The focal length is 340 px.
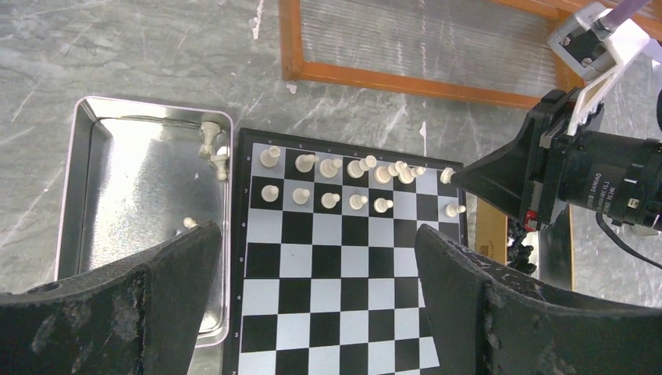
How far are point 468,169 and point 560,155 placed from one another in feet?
0.327

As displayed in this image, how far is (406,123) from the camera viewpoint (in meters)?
0.427

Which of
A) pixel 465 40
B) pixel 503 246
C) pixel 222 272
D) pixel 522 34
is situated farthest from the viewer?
pixel 522 34

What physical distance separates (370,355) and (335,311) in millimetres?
60

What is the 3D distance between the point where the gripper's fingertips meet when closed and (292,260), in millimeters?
184

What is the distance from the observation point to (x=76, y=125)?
0.255 m

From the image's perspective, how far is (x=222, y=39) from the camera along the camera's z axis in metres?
0.351

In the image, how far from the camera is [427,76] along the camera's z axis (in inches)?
17.81

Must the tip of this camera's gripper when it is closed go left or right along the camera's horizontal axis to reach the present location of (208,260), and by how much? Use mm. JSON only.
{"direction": "left", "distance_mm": 43}

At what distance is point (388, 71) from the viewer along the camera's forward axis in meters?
0.427

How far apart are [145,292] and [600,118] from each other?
0.317 meters

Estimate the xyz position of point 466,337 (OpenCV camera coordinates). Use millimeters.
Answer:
(38, 41, 92)

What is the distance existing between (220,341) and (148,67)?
0.257m

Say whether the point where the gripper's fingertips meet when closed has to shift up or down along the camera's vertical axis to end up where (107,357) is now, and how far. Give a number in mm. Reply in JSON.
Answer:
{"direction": "down", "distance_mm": 20}

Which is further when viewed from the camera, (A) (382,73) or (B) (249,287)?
(A) (382,73)

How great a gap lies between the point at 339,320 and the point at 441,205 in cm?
18.1

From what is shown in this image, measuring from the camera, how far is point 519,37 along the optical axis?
545mm

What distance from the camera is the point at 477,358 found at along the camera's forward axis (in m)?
0.085

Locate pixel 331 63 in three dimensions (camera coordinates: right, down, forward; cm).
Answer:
(0.1, -14.8, 39.5)

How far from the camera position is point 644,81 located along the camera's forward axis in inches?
26.89

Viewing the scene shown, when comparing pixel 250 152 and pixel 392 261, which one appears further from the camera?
pixel 392 261

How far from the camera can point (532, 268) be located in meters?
0.437

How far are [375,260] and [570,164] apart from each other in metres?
0.196

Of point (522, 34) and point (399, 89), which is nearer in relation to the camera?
point (399, 89)

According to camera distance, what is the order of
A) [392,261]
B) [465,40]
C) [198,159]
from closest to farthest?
[198,159] → [392,261] → [465,40]

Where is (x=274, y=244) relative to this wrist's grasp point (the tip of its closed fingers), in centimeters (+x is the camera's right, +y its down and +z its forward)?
(-4.7, 3.4, 17.1)

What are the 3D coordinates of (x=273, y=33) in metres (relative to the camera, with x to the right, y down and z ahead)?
(-0.063, -0.174, 0.375)
